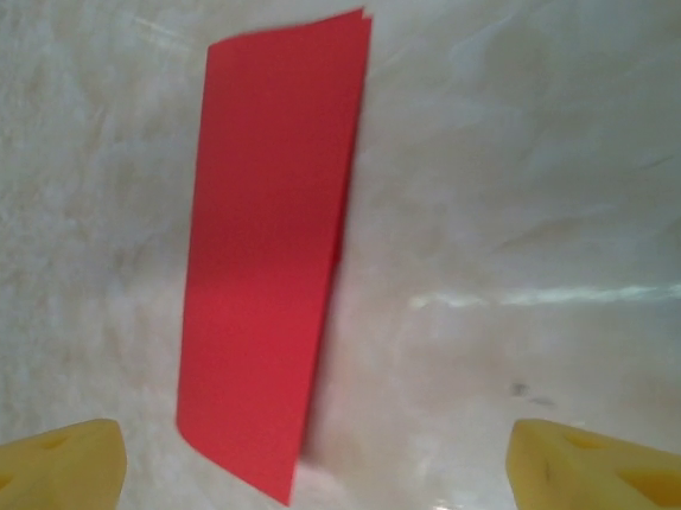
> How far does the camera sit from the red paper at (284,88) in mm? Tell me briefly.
Approximately 200 mm.
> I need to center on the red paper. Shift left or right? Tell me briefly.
left
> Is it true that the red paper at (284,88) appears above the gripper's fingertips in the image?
Yes.
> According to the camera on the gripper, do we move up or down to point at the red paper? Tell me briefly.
Up, toward the red paper.
